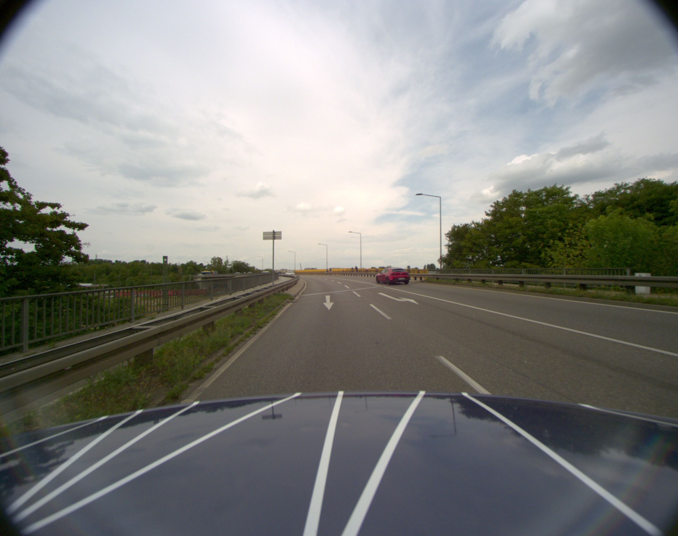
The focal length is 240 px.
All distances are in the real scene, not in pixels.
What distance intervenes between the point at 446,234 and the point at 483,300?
59.7ft

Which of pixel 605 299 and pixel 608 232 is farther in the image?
pixel 608 232

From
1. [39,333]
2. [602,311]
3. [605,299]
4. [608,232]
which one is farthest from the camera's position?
[608,232]

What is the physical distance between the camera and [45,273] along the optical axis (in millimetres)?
7142

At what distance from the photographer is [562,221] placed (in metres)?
18.9

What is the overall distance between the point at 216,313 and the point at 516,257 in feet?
87.2

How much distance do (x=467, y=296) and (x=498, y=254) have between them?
52.2ft

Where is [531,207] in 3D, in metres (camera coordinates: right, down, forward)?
(16.34, -5.11, 20.33)

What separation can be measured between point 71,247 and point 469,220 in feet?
94.9

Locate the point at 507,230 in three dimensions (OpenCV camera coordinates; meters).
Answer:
(13.93, -3.08, 19.85)

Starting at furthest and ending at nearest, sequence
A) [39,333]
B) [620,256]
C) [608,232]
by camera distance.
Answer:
[608,232]
[620,256]
[39,333]

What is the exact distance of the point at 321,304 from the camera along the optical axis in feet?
36.7

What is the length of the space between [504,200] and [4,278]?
32986 mm

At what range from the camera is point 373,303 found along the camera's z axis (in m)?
9.03

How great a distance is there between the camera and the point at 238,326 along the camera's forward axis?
603cm

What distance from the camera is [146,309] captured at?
734 centimetres

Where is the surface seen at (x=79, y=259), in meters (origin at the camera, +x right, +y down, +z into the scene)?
(-9.90, -0.31, 9.28)

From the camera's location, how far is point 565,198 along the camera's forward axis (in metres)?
22.0

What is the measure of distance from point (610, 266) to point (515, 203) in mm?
12714

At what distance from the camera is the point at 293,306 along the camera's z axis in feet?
35.9

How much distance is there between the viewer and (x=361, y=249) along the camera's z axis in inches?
1924

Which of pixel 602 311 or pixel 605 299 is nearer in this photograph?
pixel 602 311
